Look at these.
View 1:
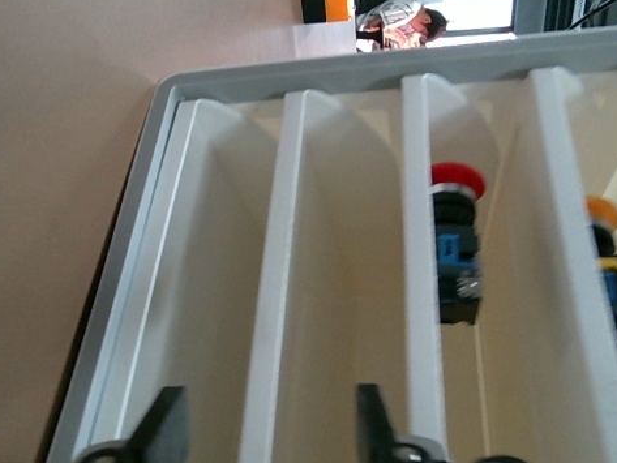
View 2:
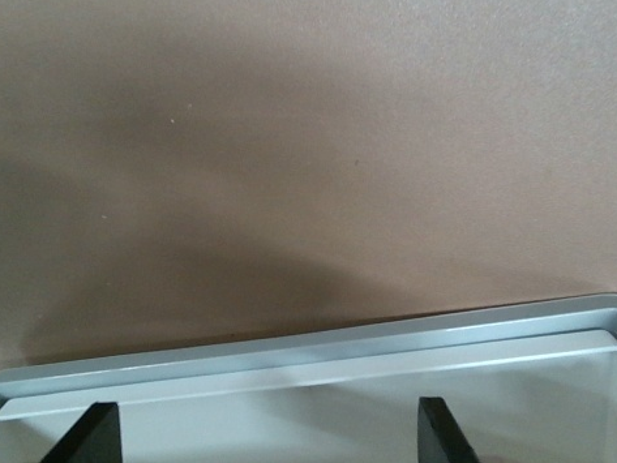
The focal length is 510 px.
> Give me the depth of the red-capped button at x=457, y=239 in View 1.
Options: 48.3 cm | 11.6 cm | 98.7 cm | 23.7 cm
23.7 cm
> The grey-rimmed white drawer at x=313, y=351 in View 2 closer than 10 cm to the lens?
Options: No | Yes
No
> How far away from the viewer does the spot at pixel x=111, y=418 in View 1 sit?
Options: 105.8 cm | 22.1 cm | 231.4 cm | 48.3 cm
22.1 cm
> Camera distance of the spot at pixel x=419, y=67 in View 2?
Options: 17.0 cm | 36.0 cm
17.0 cm
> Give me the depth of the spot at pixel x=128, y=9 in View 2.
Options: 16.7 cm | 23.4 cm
16.7 cm
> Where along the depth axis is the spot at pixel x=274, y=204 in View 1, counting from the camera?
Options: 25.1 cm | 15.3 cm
25.1 cm
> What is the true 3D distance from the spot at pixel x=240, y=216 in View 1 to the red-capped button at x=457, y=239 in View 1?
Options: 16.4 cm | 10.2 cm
16.4 cm
